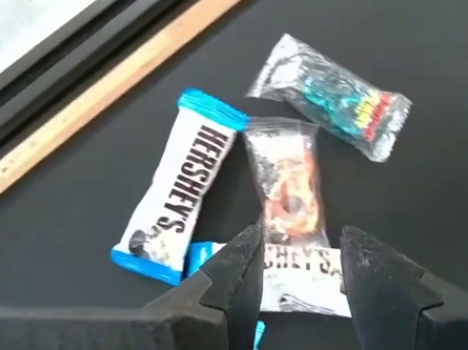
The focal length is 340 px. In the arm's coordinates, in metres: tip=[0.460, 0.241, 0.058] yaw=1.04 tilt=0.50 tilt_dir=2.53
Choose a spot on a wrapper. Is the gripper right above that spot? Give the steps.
Wrapper: at (360, 111)
Where the gripper would land: (291, 241)
Error right in the picture ~ 0.035 m
Error up in the picture ~ 0.063 m
Picture right, in the arm's axes = (cos(yaw), sin(yaw)) = (cos(1.04), sin(1.04)) = (0.506, 0.862)
Picture up, in the arm's axes = (-sin(yaw), cos(yaw)) = (-0.862, 0.506)
Move = error right * picture right + error up * picture up = 0.035 * (0.506, 0.862) + 0.063 * (-0.862, 0.506) = (-0.037, 0.062) m
Target = tip + move = (0.460, 0.241) + (-0.037, 0.062) = (0.423, 0.303) m
Distance to move = sqrt((-0.037)**2 + 0.062**2) = 0.072 m
Lined up (within 0.02 m)? 0.072 >= 0.02, so no
